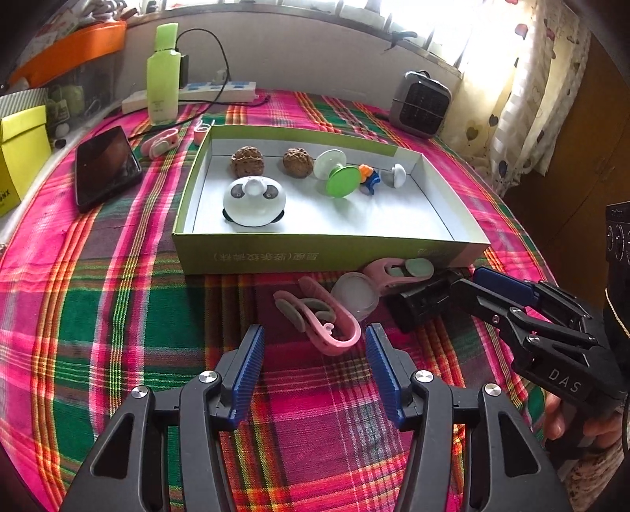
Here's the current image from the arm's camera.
the black block located at [421, 303] depth (cm):
13.7
the shallow green box located at [315, 254] to the green suction cup located at [343, 181] straight line (cm):
8.8
relative depth the power strip located at [203, 92] wrt the translucent round cap located at [354, 295] (cm):
15.9
the white knob located at [396, 175] z-depth (cm):
22.9
spatial distance the pink clip located at [319, 323] to the white knob located at [396, 175] (cm):
18.4
farther item, the shallow green box located at [315, 254] vs the small heater located at [421, 102]:
small heater
range to the pink clip located at [319, 323] (cm):
11.9
the green suction cup located at [343, 181] camera depth (cm):
19.4
